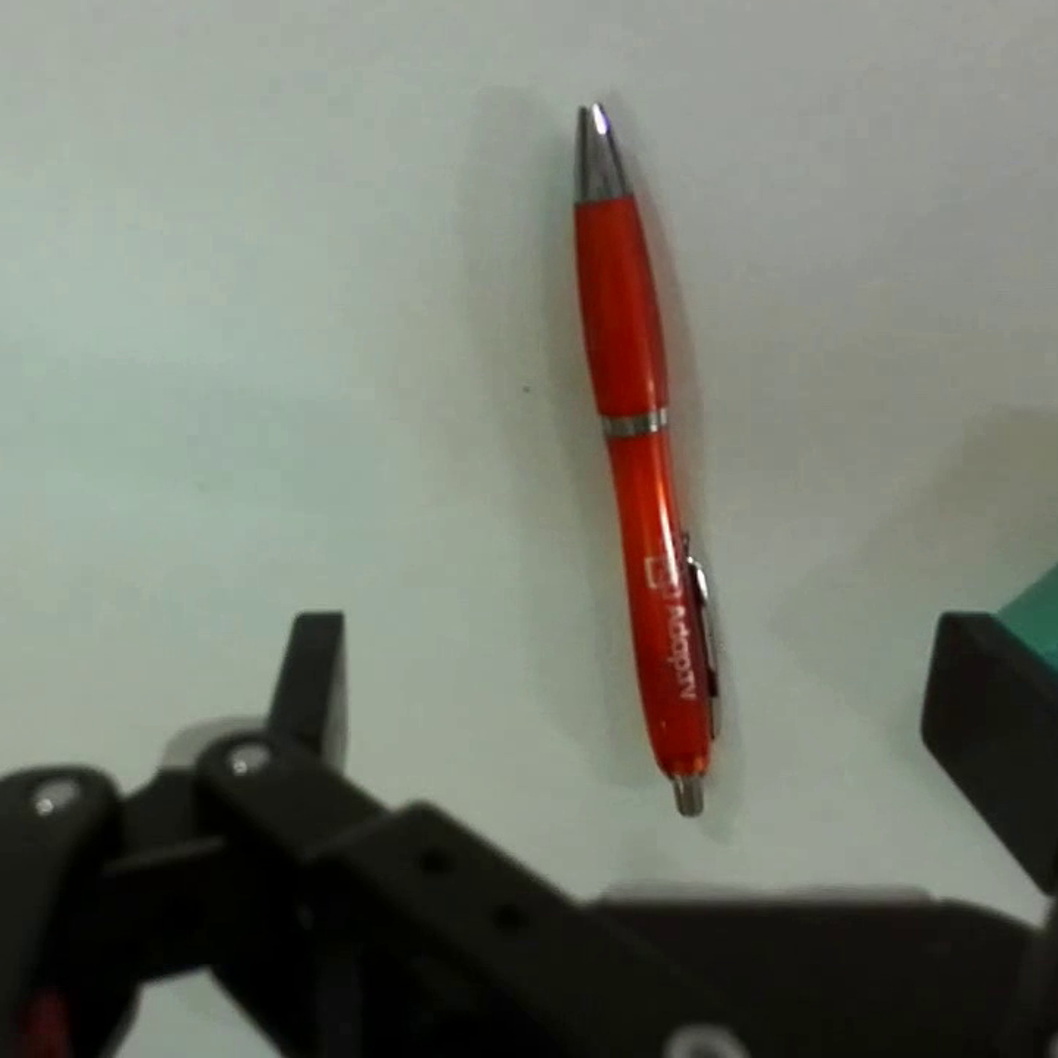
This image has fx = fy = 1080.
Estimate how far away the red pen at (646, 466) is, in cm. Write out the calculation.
Actual size ≈ 14.1 cm
Edges: (590, 106), (700, 810)
Size in pixels = √((700 - 590)² + (810 - 106)²) = 713 px
Distance = focal length × actual size / size in pixels = 1080 × 14.1 / 713 = 21.4 cm
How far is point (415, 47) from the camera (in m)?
0.186
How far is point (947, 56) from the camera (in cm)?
17.9
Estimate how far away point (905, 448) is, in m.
0.203
